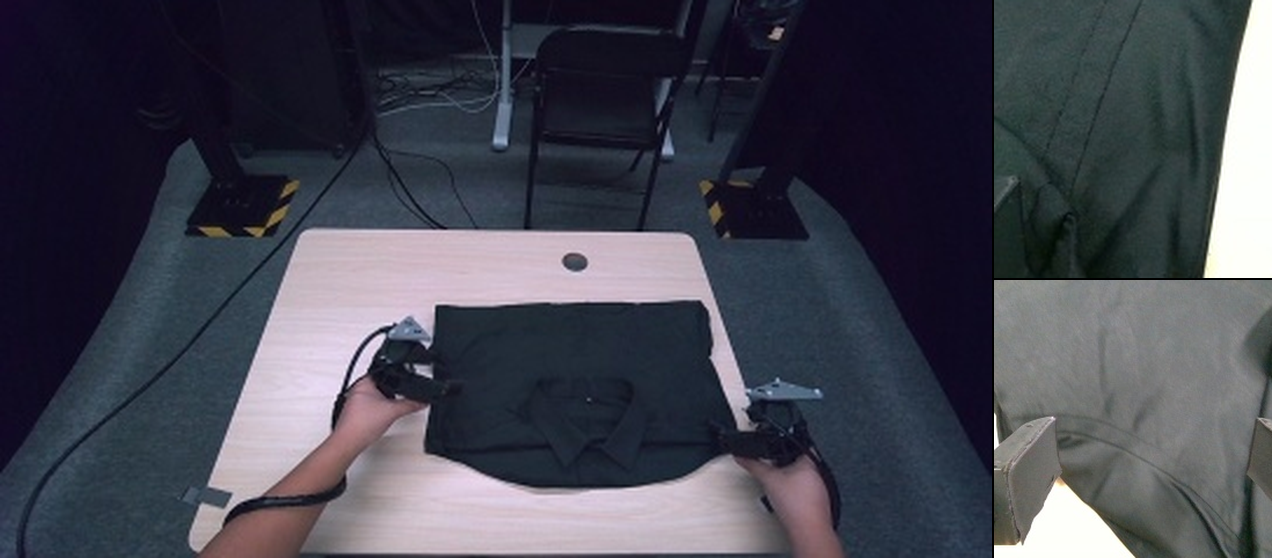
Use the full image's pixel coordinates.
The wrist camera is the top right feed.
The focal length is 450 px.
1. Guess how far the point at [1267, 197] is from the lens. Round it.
5 in
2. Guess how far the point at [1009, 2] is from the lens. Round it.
6 in
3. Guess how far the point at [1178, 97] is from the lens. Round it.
5 in
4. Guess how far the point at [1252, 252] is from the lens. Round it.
4 in
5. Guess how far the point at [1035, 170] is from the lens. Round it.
4 in
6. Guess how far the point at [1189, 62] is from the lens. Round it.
5 in
